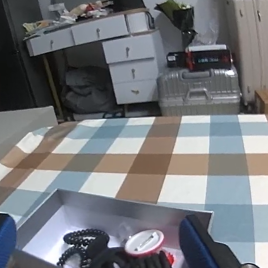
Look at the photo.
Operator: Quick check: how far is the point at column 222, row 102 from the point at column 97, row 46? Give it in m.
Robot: 1.18 metres.
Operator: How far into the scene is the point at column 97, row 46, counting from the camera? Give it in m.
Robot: 2.04 metres.
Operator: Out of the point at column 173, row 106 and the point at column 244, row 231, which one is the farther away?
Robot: The point at column 173, row 106.
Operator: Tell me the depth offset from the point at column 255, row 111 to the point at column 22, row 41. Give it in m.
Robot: 0.35 metres.
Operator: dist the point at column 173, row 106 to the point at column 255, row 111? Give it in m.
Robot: 0.53 metres.
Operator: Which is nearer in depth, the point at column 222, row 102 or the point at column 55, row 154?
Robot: The point at column 55, row 154.
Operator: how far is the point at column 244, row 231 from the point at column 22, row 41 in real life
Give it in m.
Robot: 2.03 metres.
